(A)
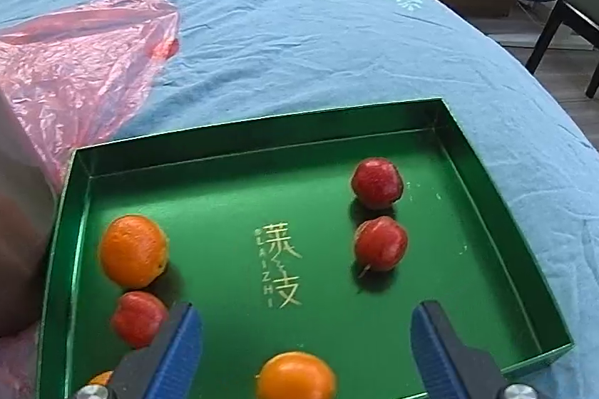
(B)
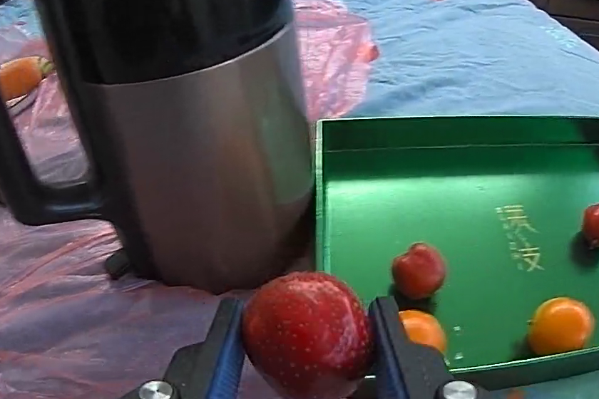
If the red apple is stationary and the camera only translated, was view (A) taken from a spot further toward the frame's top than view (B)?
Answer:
no
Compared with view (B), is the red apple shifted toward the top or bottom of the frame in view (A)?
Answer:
top
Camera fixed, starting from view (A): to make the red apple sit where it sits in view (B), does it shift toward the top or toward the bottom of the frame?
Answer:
toward the bottom
